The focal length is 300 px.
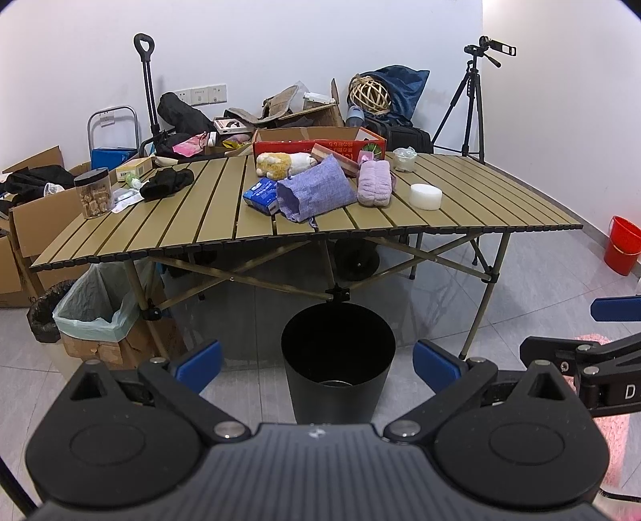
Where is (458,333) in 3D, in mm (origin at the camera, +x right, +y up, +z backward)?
(471, -219, -912)

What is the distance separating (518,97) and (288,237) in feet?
8.620

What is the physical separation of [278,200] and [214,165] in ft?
1.414

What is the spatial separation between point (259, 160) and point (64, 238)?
460mm

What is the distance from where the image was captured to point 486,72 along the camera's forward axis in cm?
202.2

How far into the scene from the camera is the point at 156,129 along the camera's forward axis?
0.990 metres

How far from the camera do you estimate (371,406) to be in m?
0.563

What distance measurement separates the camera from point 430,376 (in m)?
0.114

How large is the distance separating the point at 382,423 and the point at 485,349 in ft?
1.457

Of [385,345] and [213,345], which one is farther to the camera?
[385,345]

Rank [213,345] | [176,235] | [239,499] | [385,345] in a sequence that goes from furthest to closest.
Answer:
1. [385,345]
2. [176,235]
3. [213,345]
4. [239,499]

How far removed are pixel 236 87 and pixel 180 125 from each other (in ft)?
1.062

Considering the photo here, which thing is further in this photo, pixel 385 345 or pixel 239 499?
pixel 385 345

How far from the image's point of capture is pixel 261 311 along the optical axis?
1013 millimetres

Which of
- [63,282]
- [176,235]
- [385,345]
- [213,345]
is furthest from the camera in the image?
[63,282]

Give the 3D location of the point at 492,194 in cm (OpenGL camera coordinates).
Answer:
(41.4, 17.6, -61.0)

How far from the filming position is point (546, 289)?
108.9 cm

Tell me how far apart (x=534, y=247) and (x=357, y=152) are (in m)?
1.372

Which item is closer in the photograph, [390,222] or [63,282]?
[390,222]

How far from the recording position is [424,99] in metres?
1.356

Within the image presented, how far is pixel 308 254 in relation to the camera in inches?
51.51

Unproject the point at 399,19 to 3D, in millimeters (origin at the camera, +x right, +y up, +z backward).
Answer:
(407, 1256, -1080)

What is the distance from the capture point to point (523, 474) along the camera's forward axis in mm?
36
